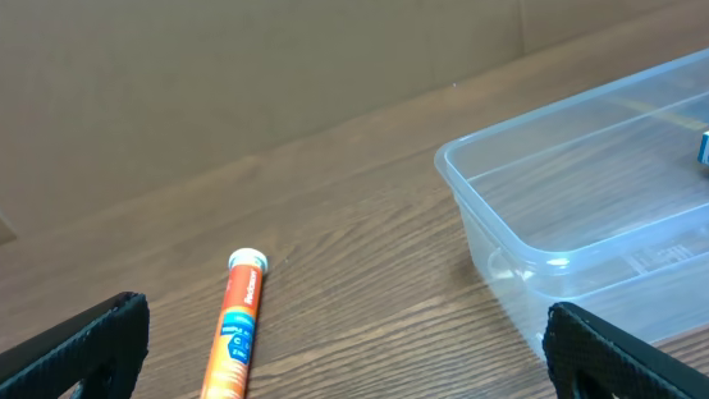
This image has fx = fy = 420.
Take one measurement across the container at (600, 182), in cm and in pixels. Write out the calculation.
True size ~ 16.0 cm
Opposite edges: (590, 89), (678, 335)
Size in the image = sqrt((678 - 590)**2 + (335 - 89)**2) = 261 px
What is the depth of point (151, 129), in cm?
57.8
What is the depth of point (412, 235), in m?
0.369
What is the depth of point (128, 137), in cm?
57.7
